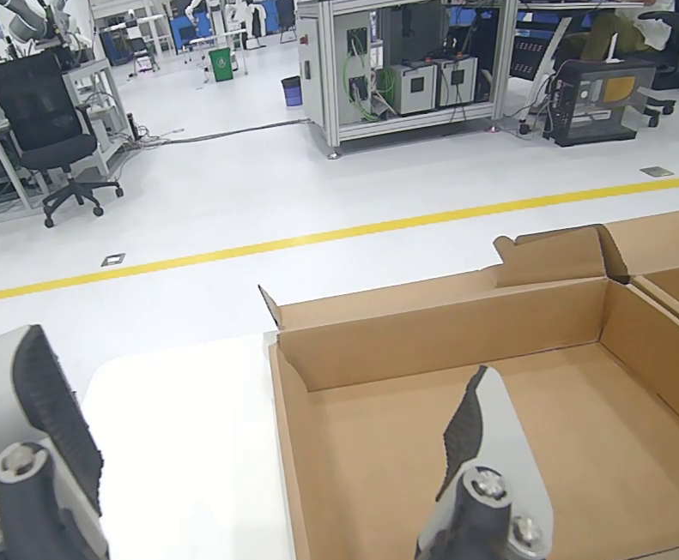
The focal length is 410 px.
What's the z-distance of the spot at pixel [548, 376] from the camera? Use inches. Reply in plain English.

Around 15.8 inches.

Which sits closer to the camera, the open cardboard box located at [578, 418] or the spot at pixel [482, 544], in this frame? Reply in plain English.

the spot at pixel [482, 544]

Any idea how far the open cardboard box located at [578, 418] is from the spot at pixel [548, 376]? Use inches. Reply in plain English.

Roughly 2.0 inches in a straight line.

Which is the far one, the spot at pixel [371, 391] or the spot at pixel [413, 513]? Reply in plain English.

I think the spot at pixel [371, 391].

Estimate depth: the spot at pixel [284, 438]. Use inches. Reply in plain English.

It's roughly 10.5 inches from the lens.

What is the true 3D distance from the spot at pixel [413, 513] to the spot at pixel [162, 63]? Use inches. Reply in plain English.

290.2 inches

